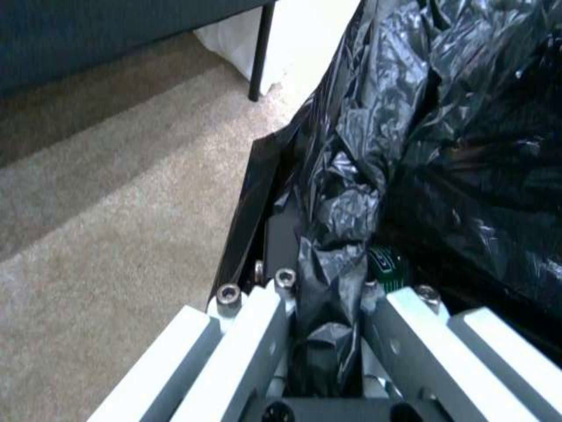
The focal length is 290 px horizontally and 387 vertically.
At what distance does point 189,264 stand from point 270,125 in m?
0.320

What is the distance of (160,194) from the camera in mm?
481

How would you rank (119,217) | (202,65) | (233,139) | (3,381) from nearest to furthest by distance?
1. (3,381)
2. (119,217)
3. (233,139)
4. (202,65)

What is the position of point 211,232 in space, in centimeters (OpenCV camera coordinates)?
(-11.8, 3.2, 47.7)

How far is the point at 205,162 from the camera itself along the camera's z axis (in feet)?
1.788

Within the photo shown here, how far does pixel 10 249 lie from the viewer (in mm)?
374

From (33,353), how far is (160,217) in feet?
0.658

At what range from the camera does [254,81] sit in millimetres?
650

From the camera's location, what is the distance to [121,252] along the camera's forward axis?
0.414m

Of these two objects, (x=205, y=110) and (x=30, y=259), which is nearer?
(x=30, y=259)

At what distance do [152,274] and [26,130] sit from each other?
0.294m

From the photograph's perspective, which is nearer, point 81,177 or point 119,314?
point 119,314

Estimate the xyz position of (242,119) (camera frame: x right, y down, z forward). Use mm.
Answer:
(-88, -147, 633)

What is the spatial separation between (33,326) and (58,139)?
0.249m

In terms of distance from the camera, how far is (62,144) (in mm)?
474

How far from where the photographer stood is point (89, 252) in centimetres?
40.1

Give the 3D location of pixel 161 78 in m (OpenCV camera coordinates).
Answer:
(-0.264, -0.213, 0.624)

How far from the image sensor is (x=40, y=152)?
0.454 metres

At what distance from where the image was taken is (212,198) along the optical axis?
0.510 meters

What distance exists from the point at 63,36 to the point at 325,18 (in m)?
0.897

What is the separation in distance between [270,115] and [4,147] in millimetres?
476

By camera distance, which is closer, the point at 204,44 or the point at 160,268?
the point at 160,268

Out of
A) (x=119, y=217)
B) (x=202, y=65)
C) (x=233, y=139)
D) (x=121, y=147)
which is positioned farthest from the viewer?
(x=202, y=65)
